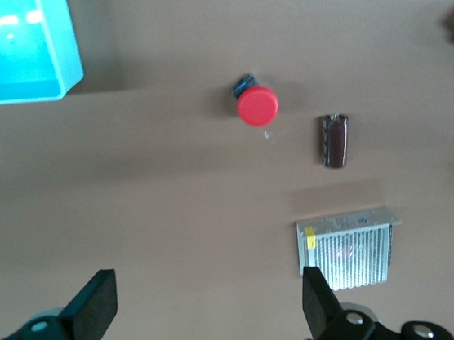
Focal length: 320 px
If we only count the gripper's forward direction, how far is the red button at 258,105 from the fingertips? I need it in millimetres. 137 mm
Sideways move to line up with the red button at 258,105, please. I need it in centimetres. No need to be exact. right: 4 cm
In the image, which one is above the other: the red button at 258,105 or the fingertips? the red button at 258,105
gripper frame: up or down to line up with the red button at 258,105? up
